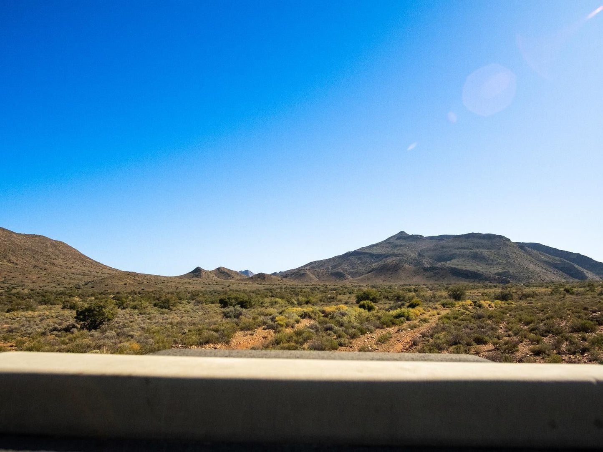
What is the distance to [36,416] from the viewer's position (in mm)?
3207

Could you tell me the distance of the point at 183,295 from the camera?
41281 mm

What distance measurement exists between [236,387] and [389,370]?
157 centimetres

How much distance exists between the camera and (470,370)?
3.11 m

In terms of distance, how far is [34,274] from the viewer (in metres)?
69.6

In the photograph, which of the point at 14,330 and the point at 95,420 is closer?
the point at 95,420

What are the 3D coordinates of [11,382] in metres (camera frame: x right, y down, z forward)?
(-3.06, 1.65, 3.19)

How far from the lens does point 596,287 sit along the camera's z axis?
37125mm

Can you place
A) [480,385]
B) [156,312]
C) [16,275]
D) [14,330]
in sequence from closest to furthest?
[480,385]
[14,330]
[156,312]
[16,275]

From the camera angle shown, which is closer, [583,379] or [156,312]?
[583,379]

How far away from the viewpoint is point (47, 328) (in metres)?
15.8

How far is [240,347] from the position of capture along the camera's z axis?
1239cm

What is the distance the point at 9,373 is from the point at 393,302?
99.5 ft

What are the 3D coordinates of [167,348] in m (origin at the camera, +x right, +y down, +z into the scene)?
(-5.19, 4.76, 11.78)

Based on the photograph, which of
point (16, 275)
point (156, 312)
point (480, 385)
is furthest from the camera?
point (16, 275)

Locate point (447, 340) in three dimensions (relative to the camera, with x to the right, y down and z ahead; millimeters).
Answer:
(6156, 4846, 12773)

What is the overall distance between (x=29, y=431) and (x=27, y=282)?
7674 cm

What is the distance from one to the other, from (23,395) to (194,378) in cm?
188

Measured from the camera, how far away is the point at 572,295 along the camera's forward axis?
2970cm

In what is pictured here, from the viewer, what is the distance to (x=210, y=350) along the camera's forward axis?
5.84m

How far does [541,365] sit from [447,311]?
905 inches

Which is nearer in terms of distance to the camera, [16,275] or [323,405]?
[323,405]

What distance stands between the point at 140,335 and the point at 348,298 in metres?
25.4
